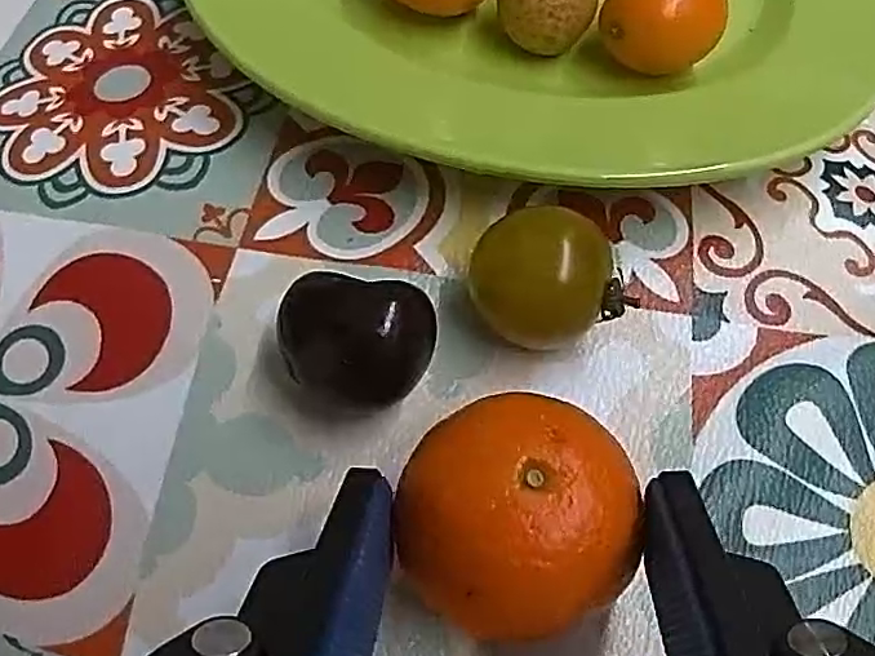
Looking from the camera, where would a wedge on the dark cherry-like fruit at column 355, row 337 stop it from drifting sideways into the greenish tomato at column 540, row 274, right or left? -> right
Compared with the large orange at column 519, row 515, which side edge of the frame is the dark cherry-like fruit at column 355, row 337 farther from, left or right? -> right
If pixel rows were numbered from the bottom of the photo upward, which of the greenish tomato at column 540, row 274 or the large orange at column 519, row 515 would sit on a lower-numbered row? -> the large orange
